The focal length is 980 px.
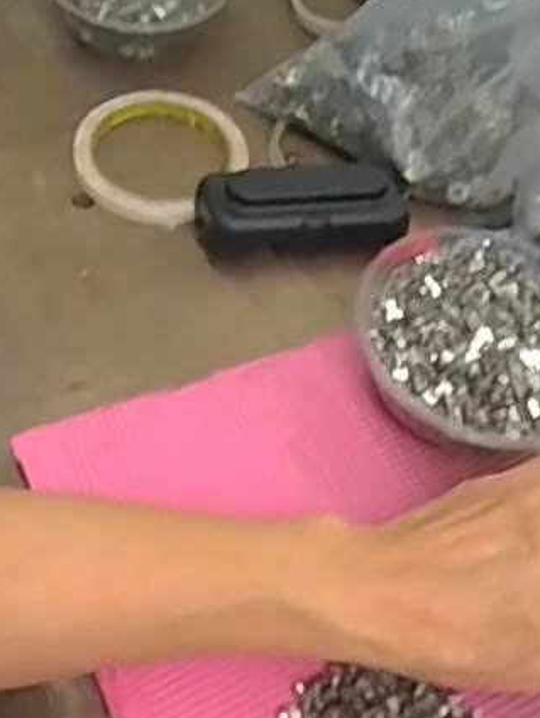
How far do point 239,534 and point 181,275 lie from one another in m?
0.19

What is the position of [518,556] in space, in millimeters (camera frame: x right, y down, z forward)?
(83, 66, 347)

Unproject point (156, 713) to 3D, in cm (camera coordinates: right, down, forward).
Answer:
(-4.3, 13.2, 37.5)

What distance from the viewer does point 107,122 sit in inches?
21.81

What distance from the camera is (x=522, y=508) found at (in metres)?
0.36

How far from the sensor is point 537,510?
0.36 meters

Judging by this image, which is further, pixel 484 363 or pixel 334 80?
pixel 334 80

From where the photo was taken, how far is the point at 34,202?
1.673ft

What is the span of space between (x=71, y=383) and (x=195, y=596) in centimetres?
16.2

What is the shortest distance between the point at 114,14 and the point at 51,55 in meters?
0.05

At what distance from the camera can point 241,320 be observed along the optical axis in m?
0.50

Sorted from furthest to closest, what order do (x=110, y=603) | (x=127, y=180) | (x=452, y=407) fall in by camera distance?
(x=127, y=180), (x=452, y=407), (x=110, y=603)

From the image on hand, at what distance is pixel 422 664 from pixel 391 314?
0.16 m

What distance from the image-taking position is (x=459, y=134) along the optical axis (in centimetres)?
52.4

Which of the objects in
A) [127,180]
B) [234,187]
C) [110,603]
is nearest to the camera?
[110,603]

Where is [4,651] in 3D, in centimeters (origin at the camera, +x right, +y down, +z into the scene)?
(-8.5, 9.3, 31.5)

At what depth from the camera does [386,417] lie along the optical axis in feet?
1.47

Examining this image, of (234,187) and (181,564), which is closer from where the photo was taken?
(181,564)

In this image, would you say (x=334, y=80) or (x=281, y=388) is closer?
(x=281, y=388)

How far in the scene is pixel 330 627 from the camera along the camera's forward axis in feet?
1.11

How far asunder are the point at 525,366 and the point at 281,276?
0.457 ft

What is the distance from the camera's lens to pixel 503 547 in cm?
35.0

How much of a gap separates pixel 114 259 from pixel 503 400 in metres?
0.21
